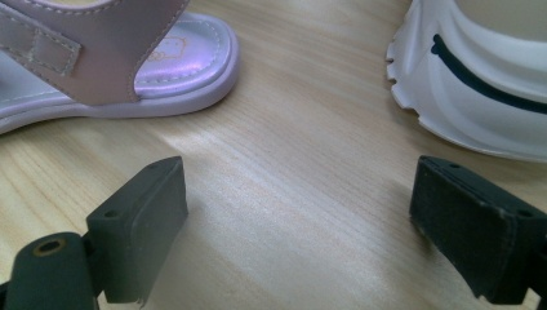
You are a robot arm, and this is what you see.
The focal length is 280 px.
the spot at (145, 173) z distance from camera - 8 cm
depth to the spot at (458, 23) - 9 cm
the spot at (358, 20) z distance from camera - 15 cm
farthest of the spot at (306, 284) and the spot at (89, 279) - the spot at (306, 284)
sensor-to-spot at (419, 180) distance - 8 cm
